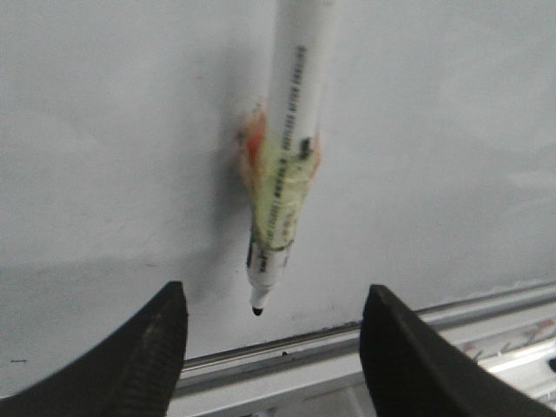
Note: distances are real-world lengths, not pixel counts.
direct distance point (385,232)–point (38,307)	0.150 m
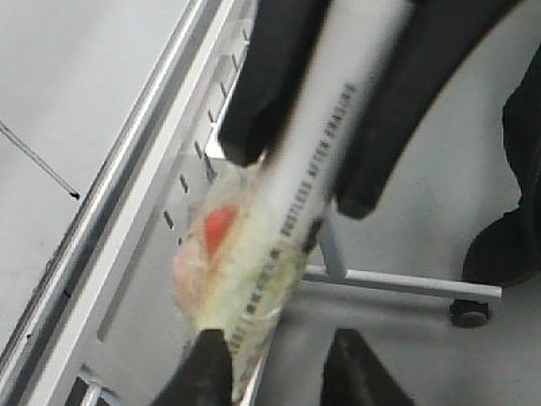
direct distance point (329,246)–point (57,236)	0.766 m
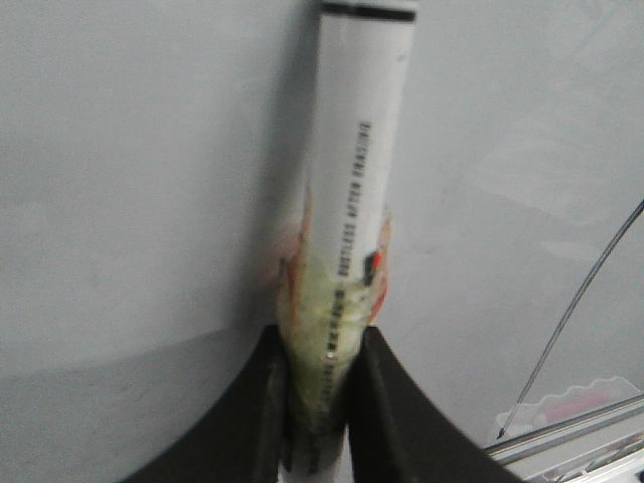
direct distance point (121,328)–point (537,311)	0.152 m
